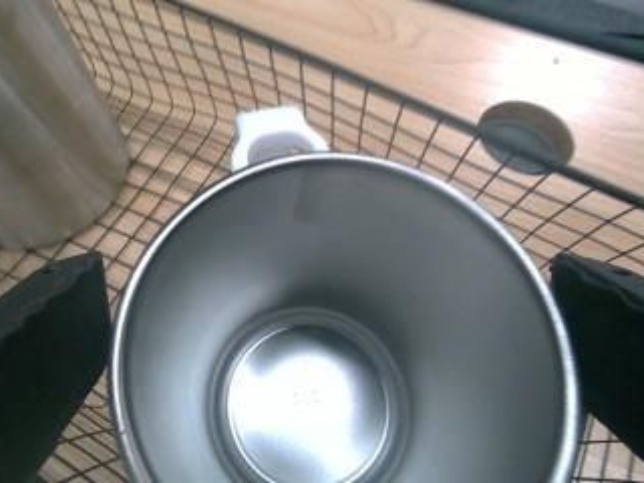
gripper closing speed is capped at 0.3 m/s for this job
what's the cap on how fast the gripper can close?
the gripper closing speed is capped at 0.3 m/s.
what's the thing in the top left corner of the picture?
it's a shiny, silvery metal object with a rounded base, maybe a cup or container.
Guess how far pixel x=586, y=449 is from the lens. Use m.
0.176
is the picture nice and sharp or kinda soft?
it's a bit soft and grainy, though you can still make things out fine.
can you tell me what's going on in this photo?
a shiny metal cup is seen from above between two dark gripper fingers, with a black wire mesh basket and a light wooden surface around it.
